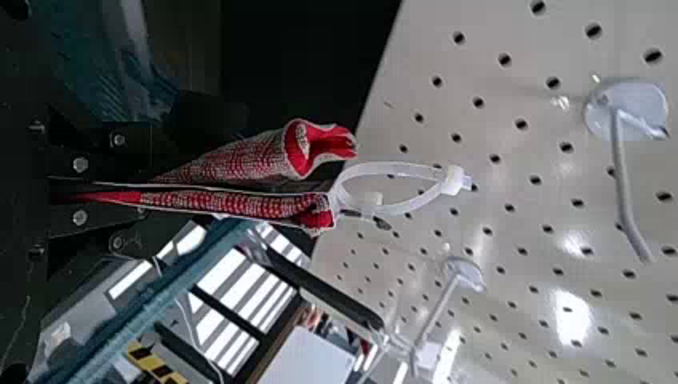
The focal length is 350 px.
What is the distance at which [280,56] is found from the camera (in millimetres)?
396

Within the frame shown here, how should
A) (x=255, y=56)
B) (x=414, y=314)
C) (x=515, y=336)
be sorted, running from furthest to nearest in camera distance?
(x=255, y=56)
(x=414, y=314)
(x=515, y=336)

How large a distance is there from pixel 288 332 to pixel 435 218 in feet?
3.36

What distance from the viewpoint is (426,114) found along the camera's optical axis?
0.784ft

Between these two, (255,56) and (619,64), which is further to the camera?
(255,56)

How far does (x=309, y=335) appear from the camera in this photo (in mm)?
1171

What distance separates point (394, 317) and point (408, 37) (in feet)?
1.00

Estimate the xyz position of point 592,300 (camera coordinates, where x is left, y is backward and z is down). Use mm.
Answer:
(-190, -257, 82)

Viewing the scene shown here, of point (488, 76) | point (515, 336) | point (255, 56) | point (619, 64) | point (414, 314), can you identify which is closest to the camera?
point (619, 64)

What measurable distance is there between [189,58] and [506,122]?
40.4 cm

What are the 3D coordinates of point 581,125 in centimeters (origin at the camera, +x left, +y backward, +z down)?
(-13.8, -19.6, -3.7)

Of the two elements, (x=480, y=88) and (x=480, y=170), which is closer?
(x=480, y=88)

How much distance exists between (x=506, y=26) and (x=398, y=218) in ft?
0.56

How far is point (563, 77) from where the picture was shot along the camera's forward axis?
188 millimetres

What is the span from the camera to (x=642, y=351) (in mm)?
261

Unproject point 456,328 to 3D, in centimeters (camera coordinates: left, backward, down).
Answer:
(-12.1, -35.5, 14.2)

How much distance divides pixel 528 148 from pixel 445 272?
0.14 m

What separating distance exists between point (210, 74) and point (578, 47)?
44.3 cm

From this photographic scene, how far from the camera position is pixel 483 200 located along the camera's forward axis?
0.836ft

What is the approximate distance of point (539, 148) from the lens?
0.21 metres

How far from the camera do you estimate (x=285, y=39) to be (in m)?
0.38

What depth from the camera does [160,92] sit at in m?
0.22

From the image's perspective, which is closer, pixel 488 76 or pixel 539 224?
pixel 488 76
